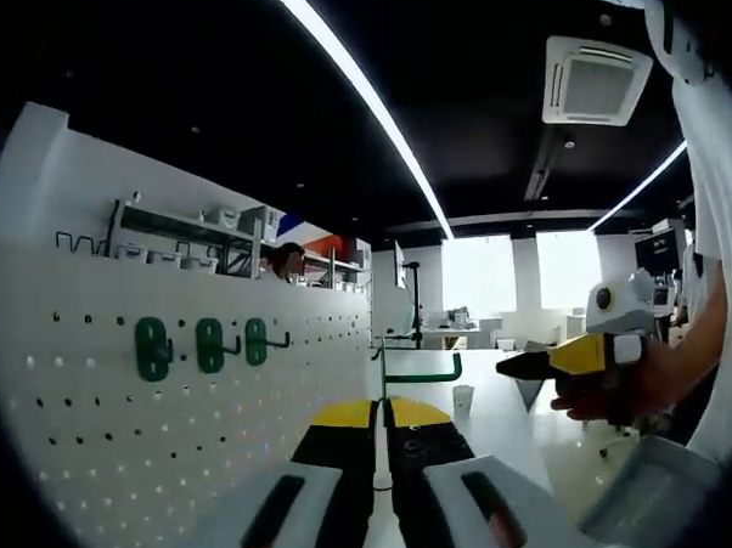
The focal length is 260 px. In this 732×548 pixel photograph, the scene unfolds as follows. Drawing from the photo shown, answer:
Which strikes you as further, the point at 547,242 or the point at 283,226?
the point at 547,242

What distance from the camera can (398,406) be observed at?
3.58 inches

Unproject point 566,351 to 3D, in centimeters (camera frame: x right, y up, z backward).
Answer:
(12.0, -4.6, -11.5)

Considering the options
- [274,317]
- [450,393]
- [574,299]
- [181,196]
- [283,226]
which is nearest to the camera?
[274,317]

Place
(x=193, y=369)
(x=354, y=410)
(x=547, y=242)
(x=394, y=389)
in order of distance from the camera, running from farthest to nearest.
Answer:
(x=547, y=242)
(x=394, y=389)
(x=193, y=369)
(x=354, y=410)

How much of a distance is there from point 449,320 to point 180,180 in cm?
410.1

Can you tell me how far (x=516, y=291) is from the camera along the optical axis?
483.9cm

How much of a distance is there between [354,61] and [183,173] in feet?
7.166

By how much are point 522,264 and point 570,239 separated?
1.477 meters

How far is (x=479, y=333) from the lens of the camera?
3.095 metres

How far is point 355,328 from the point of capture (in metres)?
0.397

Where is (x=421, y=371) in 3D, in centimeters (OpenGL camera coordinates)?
(28.9, -51.2, -126.6)

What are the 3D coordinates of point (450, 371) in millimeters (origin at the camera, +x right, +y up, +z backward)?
(441, -511, -1233)

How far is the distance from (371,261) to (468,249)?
217.1 centimetres

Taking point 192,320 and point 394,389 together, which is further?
point 394,389

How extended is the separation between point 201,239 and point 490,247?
535.9cm

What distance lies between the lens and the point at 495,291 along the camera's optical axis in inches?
196.07

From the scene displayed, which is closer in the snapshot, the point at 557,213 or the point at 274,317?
the point at 274,317

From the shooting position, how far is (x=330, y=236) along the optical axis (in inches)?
195.37

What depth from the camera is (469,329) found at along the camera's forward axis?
3.248 metres

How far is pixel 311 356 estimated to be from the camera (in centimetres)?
29.0

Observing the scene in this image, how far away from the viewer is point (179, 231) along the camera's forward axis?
2052 millimetres

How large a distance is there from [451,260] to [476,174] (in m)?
2.406
